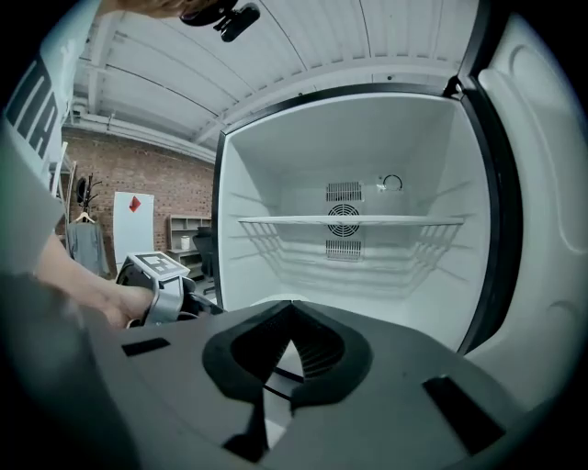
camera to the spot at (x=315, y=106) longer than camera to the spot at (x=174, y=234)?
No
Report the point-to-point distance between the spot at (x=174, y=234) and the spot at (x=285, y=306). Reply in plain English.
approx 2.860 m
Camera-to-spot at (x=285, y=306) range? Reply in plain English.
Somewhere near 0.094 m.
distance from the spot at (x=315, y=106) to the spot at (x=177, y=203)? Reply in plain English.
Roughly 2.999 m.
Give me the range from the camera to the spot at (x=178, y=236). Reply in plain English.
Roughly 2.124 m from the viewpoint.
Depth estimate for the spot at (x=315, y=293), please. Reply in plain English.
I'd say 0.372 m.
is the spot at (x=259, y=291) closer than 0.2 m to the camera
No
